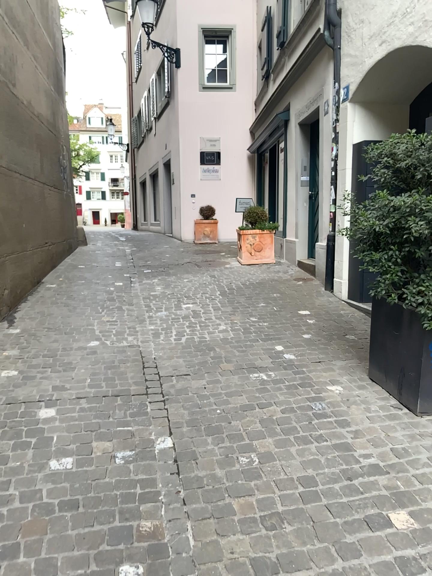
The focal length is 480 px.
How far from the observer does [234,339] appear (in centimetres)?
412

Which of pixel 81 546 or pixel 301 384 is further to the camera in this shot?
pixel 301 384

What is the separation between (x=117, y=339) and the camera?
4121 millimetres

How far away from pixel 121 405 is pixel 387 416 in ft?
5.16

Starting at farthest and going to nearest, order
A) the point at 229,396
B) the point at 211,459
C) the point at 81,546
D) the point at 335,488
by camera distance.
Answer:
the point at 229,396
the point at 211,459
the point at 335,488
the point at 81,546

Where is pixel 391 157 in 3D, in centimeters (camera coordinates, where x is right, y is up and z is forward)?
(107, 75, 291)

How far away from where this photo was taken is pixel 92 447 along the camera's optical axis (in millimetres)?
2473

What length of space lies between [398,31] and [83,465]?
3.96 meters

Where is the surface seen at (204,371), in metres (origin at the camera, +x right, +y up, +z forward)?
(-0.07, -0.65, 3.48)

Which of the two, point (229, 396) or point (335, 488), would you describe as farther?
point (229, 396)

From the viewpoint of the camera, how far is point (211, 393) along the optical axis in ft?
10.2

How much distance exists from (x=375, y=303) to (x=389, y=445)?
0.92 m

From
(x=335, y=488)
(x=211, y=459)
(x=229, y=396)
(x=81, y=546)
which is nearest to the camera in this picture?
(x=81, y=546)

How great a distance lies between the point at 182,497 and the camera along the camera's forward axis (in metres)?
2.13

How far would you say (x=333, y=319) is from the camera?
462 cm

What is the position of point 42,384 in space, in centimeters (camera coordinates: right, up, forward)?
(-114, -68, 318)

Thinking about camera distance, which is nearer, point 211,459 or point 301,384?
point 211,459

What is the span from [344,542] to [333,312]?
125 inches

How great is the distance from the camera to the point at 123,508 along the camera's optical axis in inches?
80.7

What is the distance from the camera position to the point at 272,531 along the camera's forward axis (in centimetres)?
192

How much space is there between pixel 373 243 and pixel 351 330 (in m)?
1.45

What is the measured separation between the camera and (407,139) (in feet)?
8.85

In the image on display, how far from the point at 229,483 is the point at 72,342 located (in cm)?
225
